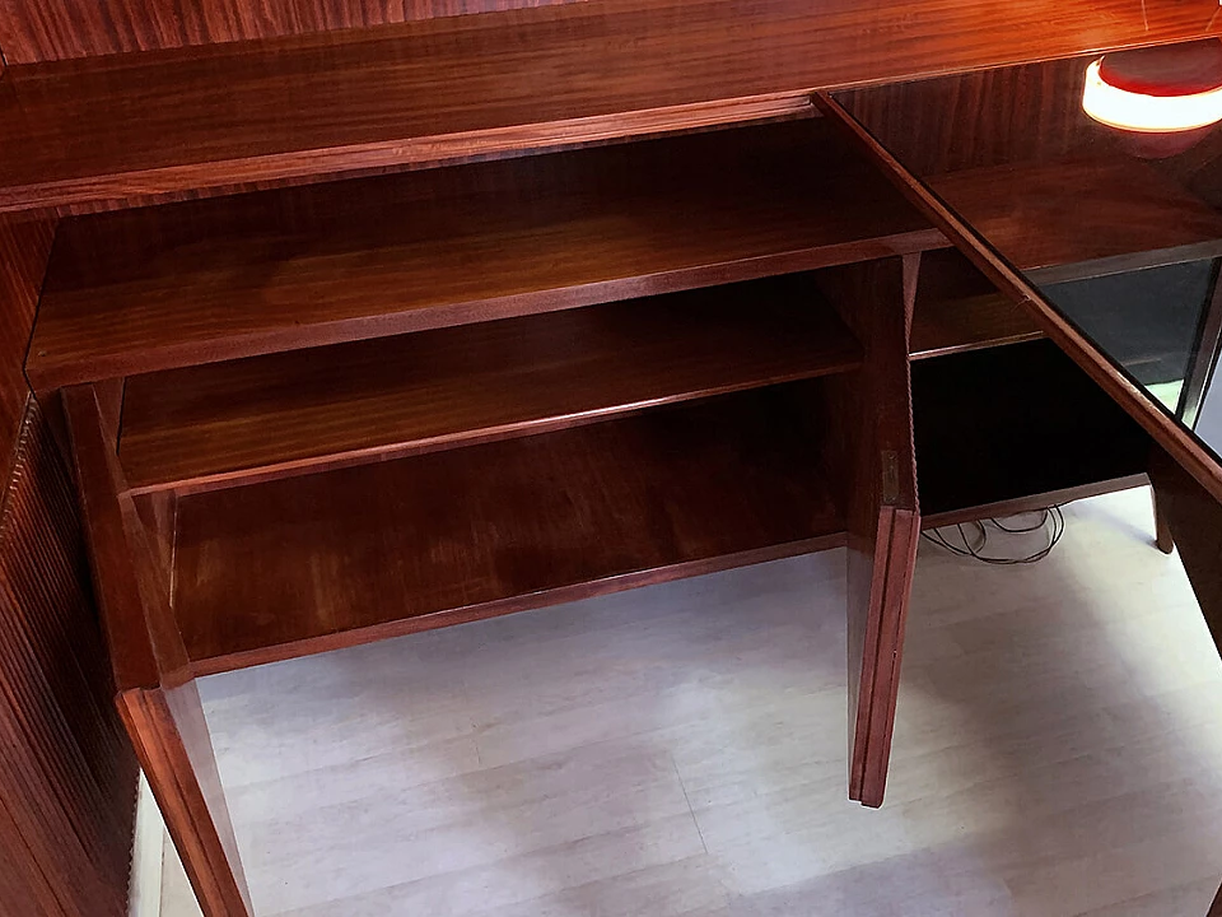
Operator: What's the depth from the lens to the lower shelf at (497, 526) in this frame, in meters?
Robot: Somewhere near 2.063m.
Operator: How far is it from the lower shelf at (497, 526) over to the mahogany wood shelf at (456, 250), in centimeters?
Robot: Somewhere around 43.0cm.
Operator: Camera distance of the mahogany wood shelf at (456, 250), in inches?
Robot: It's 70.1in away.
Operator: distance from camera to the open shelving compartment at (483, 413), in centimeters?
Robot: Roughly 186.1cm from the viewpoint.
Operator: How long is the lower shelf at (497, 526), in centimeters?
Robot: I'd guess 86.0cm.
